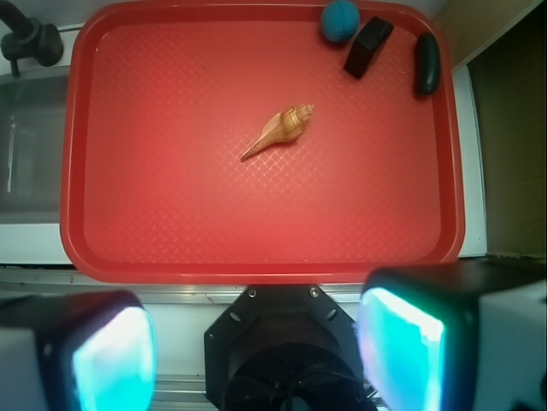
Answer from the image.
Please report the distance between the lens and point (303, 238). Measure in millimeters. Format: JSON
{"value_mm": 290}
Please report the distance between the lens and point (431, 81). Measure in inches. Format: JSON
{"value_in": 11.0}
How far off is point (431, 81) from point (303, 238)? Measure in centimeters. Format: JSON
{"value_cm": 21.0}
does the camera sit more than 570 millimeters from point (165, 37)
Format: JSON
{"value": false}
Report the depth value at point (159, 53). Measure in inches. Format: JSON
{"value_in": 11.8}
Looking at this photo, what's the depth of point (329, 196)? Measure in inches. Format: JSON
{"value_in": 11.5}
